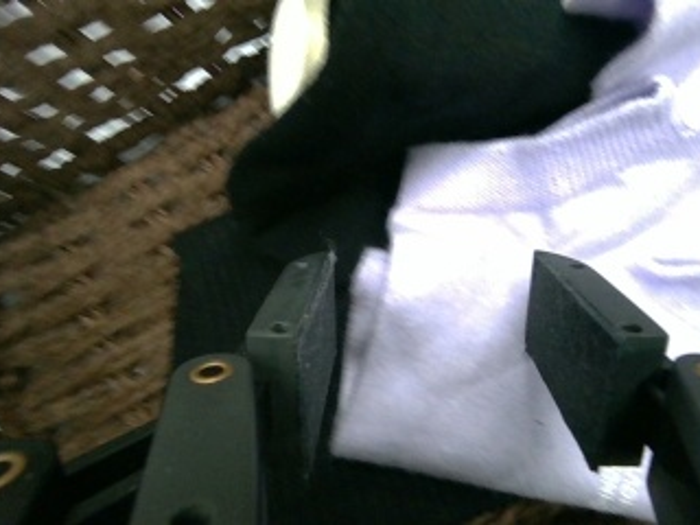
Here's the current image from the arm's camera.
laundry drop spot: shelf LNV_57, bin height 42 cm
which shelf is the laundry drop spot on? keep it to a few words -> shelf LNV_57
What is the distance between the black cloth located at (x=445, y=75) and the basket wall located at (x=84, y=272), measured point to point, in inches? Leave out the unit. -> 5.0
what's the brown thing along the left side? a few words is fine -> a woven wicker basket
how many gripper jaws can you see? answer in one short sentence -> there are two gripper jaws.
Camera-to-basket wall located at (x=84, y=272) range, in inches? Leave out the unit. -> 6.1
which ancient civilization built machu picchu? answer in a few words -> the inca
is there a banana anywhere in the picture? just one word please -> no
